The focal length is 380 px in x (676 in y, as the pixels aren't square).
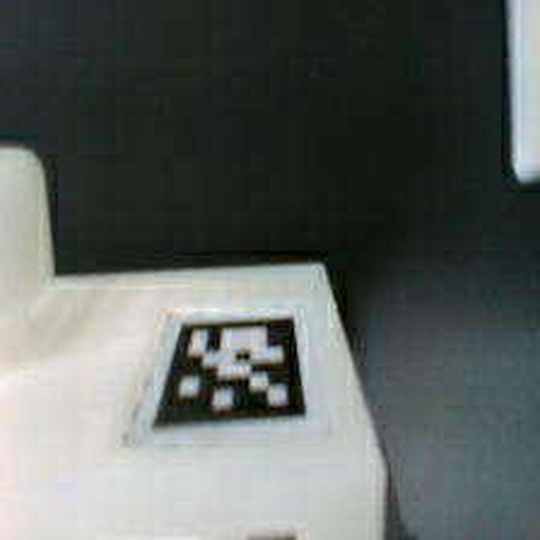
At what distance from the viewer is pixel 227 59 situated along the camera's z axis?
0.081m

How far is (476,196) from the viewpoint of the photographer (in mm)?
86

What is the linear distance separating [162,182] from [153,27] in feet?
0.060

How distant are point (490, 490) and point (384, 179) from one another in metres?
0.055

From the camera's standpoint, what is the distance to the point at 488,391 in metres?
0.094

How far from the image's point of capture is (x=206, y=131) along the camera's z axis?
0.084 metres

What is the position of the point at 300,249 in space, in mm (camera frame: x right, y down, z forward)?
(6, -2, 88)

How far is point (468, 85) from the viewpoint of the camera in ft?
0.270

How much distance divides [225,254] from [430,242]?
0.155 feet

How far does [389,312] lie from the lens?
0.091 meters

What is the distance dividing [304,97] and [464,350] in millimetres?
51

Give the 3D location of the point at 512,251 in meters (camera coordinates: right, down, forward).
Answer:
(0.055, -0.002, 0.088)

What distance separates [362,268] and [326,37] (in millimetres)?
30

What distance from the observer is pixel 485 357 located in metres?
0.093

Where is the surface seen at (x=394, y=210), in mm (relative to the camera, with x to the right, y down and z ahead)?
(27, -7, 87)

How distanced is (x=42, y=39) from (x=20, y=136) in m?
0.013

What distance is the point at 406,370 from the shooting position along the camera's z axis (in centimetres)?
9.3

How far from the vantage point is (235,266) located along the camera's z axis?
89 mm
